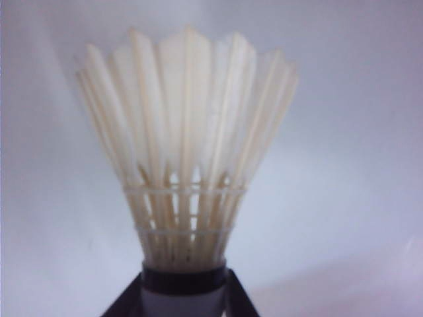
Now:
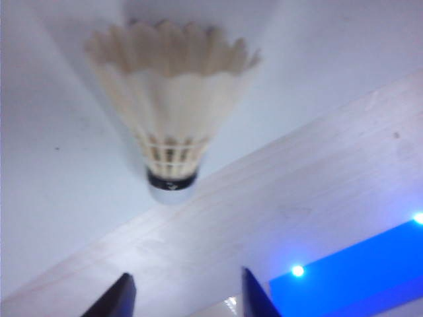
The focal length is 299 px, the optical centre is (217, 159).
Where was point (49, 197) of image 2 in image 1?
[69, 293]
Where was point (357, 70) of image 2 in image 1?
[383, 221]
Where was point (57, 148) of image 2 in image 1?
[89, 248]
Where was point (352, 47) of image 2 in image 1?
[376, 199]
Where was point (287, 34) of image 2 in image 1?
[312, 180]
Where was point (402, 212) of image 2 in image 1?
out of view
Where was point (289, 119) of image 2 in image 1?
[311, 258]
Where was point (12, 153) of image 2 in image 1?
[50, 245]
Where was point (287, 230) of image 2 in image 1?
out of view
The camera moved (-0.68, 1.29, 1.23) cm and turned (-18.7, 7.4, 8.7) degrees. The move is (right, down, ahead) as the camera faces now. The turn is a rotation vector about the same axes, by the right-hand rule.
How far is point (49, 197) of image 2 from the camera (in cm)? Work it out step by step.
In image 1: (69, 293)
Lens distortion: small
With the camera's turn undone = (69, 293) rotated by (18.7, -7.4, -8.7) degrees = (50, 215)
Parallax in y = 215 - 197 = 18 px
Pixels from centre = 215 - 159 = 56 px
Depth = (focal length · move down - pixels from centre · move ahead) / parallax = (299 · 1.29 - 56 · 1.23) / 18 = (385.71 - 68.88) / 18 = 316.83 / 18 = 17.6 cm
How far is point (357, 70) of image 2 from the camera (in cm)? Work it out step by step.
In image 1: (383, 221)
Lens distortion: small
With the camera's turn undone = (383, 221) rotated by (18.7, -7.4, -8.7) degrees = (335, 100)
Parallax in y = 100 - 70 = 30 px
Pixels from centre = 100 - 159 = -59 px
Depth = (focal length · move down - pixels from centre · move ahead) / parallax = (299 · 1.29 - (-59) · 1.23) / 30 = (385.71 - (-72.57)) / 30 = 458.28 / 30 = 15.3 cm
